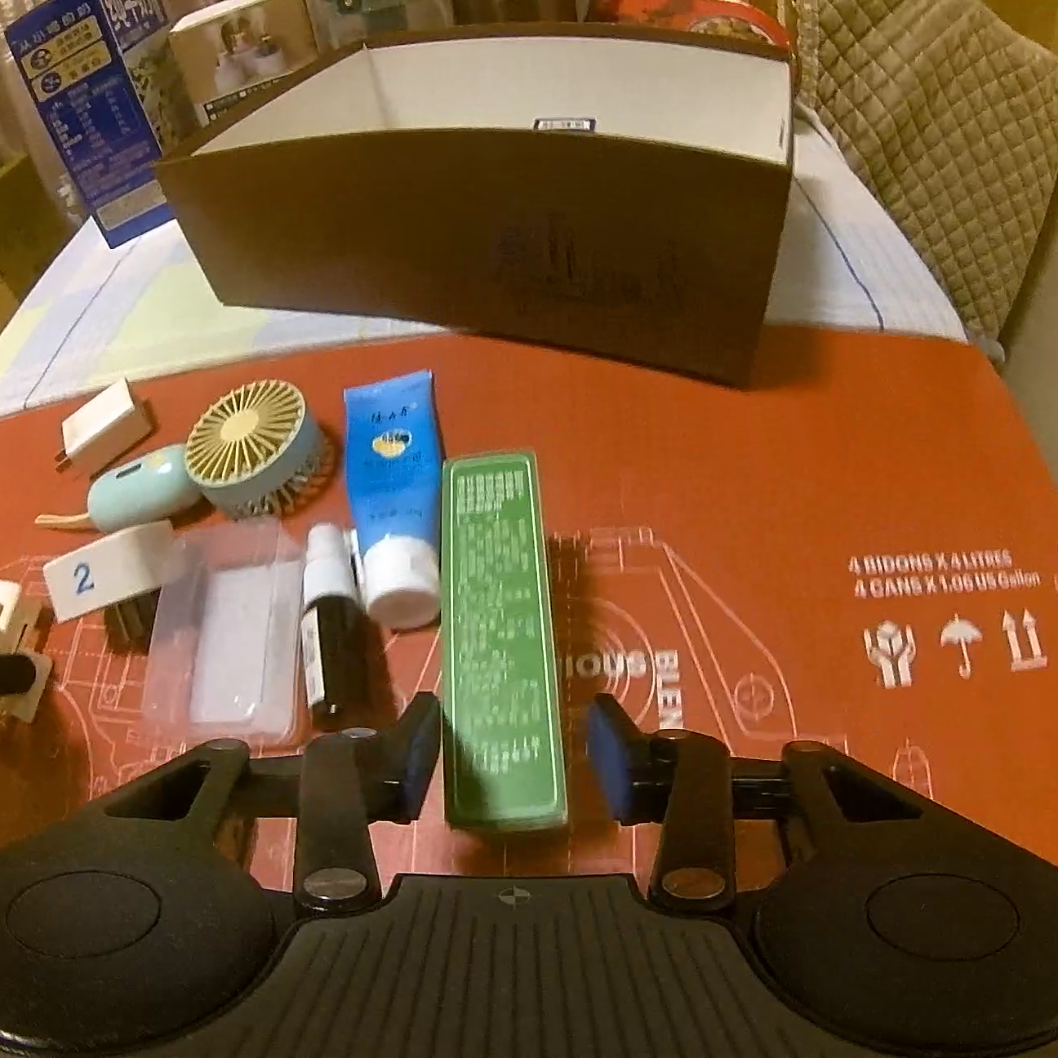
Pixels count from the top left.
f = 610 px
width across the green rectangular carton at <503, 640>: 2.7 cm
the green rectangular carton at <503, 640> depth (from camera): 14.3 cm
